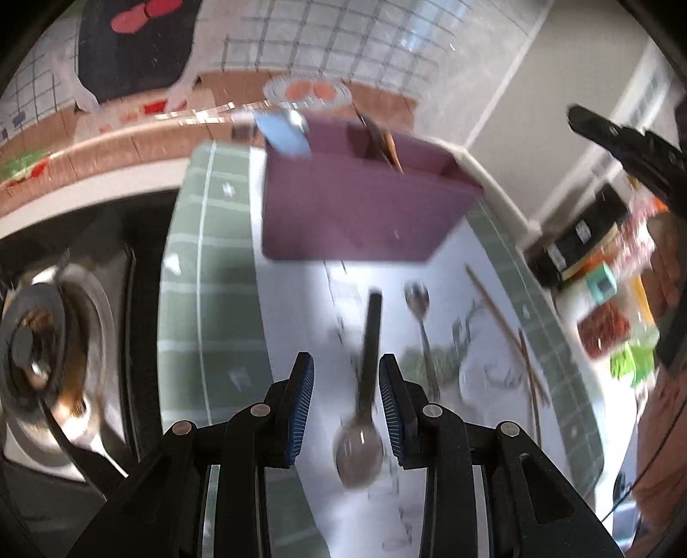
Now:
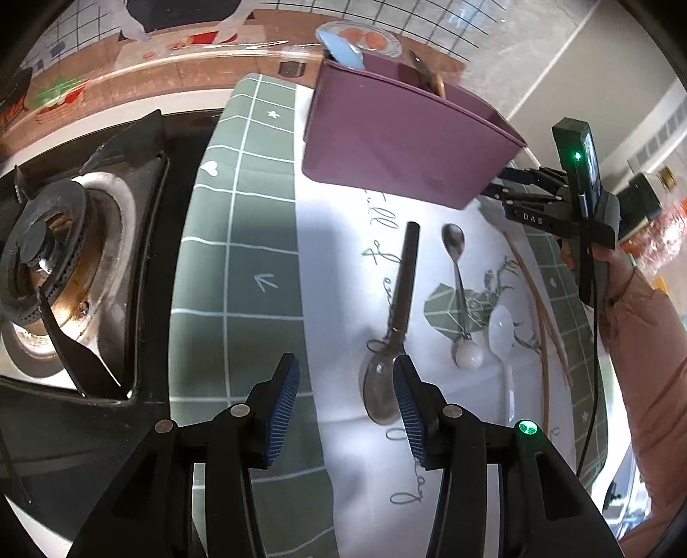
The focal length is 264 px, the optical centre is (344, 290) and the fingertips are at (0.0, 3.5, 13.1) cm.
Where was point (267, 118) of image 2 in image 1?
[223, 196]
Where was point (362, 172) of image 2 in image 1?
[320, 244]
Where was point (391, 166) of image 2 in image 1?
[349, 234]
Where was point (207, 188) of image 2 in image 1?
[173, 288]
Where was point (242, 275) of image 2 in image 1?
[217, 371]
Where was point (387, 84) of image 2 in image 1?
[332, 168]
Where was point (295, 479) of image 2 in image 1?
[292, 544]
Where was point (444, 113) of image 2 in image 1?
[392, 186]
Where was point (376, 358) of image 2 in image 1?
[347, 435]
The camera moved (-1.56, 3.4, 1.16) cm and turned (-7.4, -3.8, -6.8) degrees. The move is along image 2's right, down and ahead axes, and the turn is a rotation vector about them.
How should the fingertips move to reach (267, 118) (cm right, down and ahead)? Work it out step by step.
Same point in image 1: (223, 196)
Lens distortion: too large to triangulate
Estimated depth ~ 22.0 cm
Right of the camera ~ -7.8 cm
Down from the camera ~ -17.6 cm
Offset = (right, down, depth) - fingertips = (-7.8, -17.6, 22.0) - (0.0, 3.5, 13.1) = (-7.8, -21.1, 8.9) cm
Between the fingers? no
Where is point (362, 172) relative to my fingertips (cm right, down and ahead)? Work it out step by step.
Same point in image 1: (320, 244)
Lens distortion: too large to triangulate
Estimated depth ~ 20.5 cm
Right of the camera ~ 1.5 cm
Down from the camera ~ -9.9 cm
Offset = (right, down, depth) - fingertips = (1.5, -9.9, 20.5) - (0.0, 3.5, 13.1) = (1.5, -13.4, 7.4) cm
Between the fingers? no
